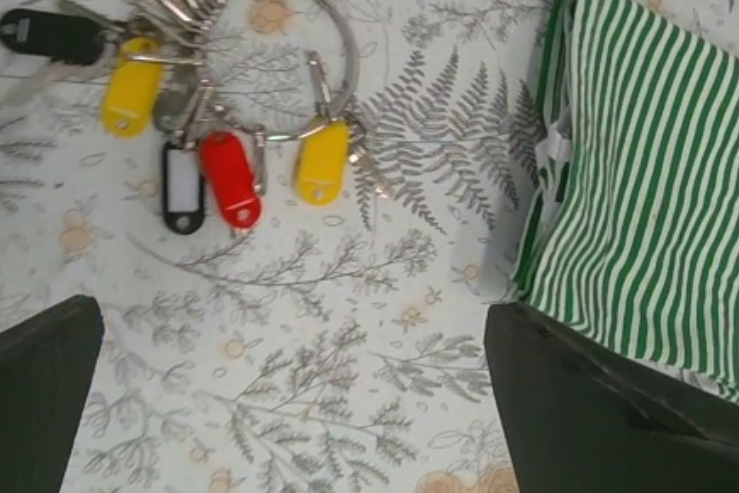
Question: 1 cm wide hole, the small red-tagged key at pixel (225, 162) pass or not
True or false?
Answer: False

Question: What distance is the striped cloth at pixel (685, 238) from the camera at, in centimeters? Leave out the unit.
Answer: 38.6

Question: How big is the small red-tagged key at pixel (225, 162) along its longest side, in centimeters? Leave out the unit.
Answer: 5.0

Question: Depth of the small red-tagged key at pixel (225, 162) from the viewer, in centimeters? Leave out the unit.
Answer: 31.9

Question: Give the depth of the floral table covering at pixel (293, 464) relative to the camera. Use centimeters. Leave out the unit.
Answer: 33.7

